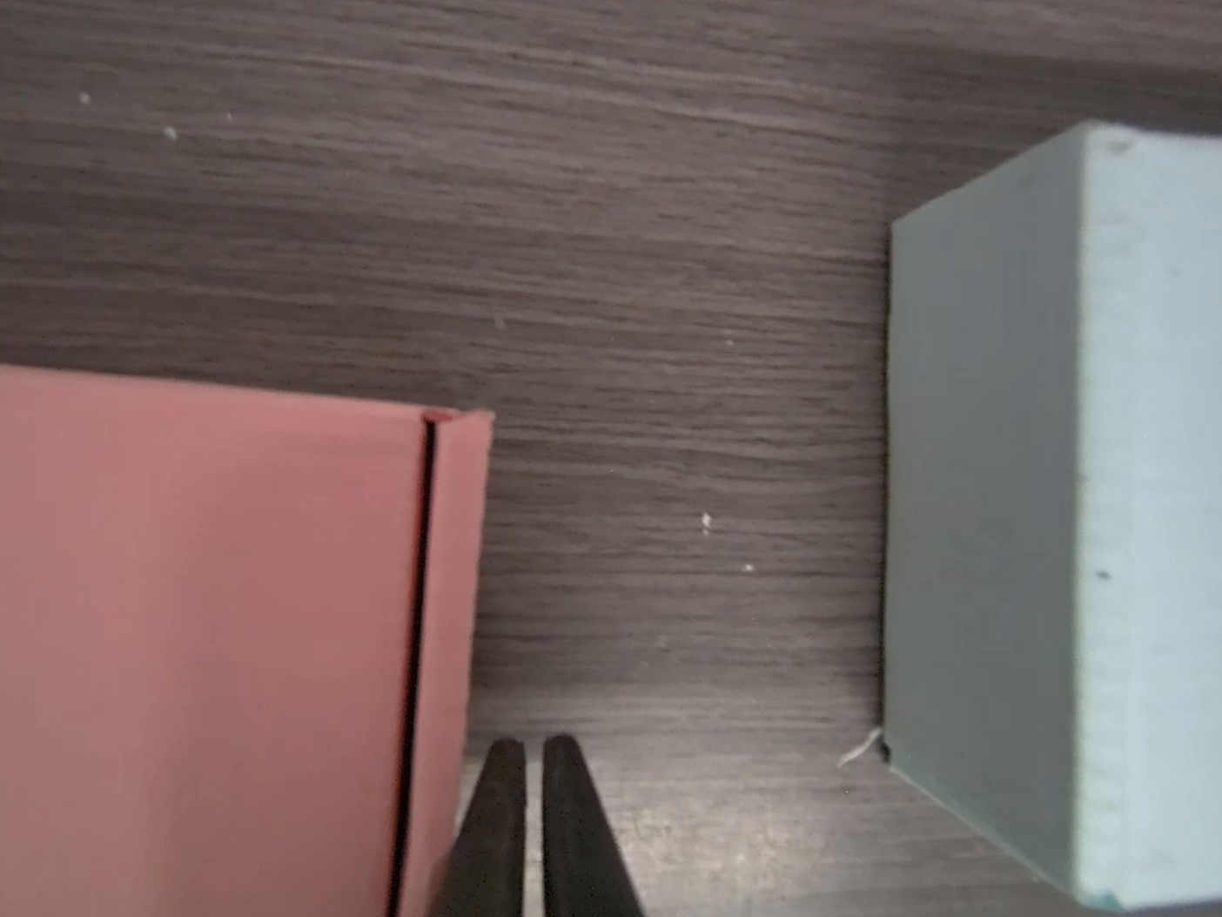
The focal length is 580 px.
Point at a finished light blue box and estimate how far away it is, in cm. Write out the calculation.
Location: (1114, 536)
Endpoints: (1114, 126), (1114, 908)
Apparent span = 908 - 126 = 782 px
True span ≈ 10.1 cm
Distance = focal length × true span / apparent span = 580 × 10.1 / 782 = 7.5 cm
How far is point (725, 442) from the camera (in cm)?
11.8
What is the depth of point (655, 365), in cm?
11.6
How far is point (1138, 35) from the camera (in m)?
0.124
